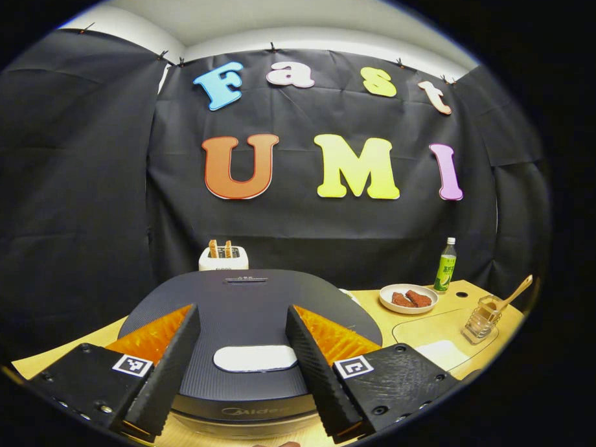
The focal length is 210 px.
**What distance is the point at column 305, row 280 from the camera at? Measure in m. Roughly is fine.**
0.24 metres

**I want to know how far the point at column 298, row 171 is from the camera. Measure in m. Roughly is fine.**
0.77 metres

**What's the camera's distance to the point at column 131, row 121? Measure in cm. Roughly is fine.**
56 centimetres

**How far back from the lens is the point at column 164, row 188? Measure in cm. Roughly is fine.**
70 centimetres

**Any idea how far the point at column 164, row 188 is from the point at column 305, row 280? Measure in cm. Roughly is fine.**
76 centimetres

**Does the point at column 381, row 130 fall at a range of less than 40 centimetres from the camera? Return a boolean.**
false

